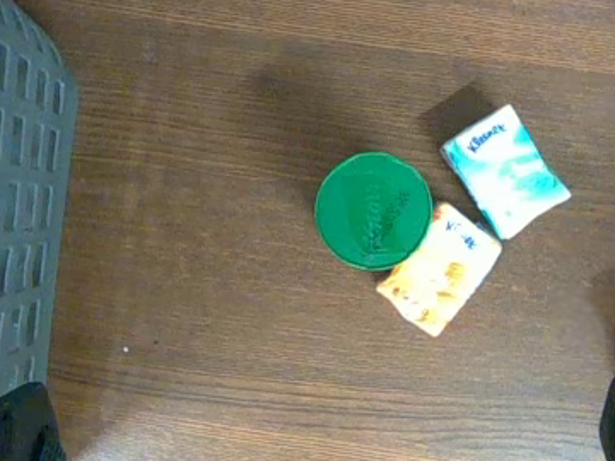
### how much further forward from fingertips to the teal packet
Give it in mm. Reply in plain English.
Close to 270mm.

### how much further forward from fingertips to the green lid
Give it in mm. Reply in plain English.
Close to 210mm.

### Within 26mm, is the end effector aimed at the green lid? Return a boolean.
false

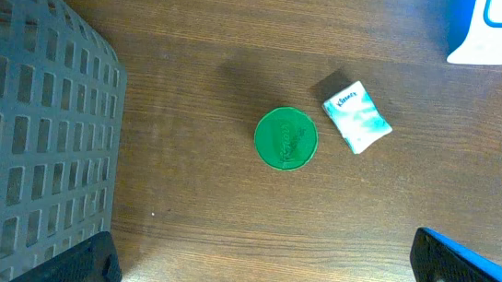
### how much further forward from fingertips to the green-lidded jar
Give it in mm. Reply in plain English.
Close to 211mm.

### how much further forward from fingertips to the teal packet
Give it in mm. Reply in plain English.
Close to 271mm.

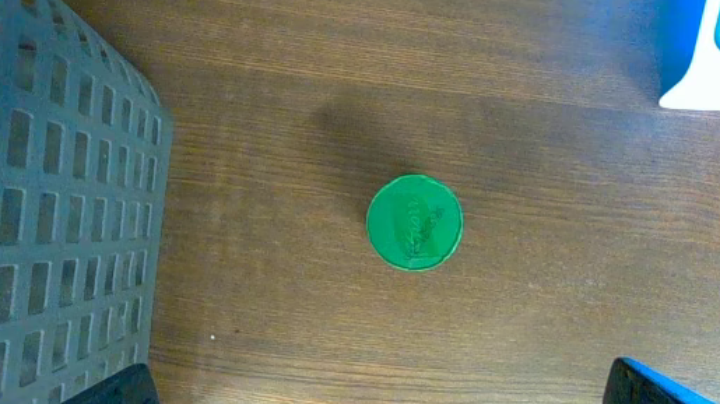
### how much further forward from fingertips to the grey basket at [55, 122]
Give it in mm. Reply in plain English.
Close to 169mm.

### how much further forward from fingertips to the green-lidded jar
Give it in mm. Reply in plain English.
Close to 211mm.

